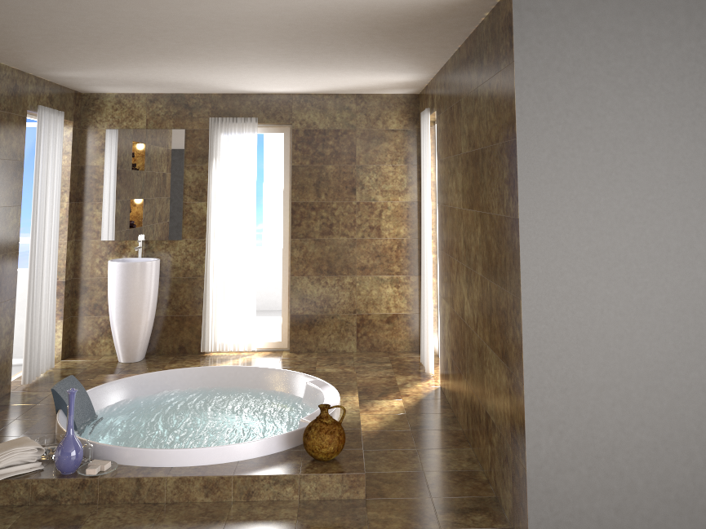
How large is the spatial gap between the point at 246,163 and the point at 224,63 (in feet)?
6.00

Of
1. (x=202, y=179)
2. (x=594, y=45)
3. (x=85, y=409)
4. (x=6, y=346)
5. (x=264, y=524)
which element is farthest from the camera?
(x=202, y=179)

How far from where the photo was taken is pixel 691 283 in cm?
324

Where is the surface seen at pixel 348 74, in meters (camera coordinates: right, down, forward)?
(-0.04, -1.55, 5.67)

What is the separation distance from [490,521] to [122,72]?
163 inches

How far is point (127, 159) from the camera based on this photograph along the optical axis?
6.88 m

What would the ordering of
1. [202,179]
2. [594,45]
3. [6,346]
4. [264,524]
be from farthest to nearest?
[202,179], [6,346], [264,524], [594,45]

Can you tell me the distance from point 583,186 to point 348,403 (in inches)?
99.8

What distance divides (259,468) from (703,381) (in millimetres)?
2212

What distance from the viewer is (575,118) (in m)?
3.15

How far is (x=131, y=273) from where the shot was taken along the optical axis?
21.5ft

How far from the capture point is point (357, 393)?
17.5 feet

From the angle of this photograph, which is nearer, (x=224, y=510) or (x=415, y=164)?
(x=224, y=510)

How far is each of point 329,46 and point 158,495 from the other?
2.73m

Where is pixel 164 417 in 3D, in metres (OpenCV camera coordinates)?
(-1.22, 0.96, 4.95)

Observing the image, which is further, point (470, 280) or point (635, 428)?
point (470, 280)

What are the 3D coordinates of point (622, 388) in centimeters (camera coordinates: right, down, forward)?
(118, 52, 328)

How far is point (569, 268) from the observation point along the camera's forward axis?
322 cm

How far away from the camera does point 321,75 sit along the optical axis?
571cm

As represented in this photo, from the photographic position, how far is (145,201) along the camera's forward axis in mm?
6926

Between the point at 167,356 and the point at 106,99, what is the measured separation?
8.30 ft

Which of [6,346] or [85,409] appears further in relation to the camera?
[6,346]

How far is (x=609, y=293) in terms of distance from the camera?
323cm
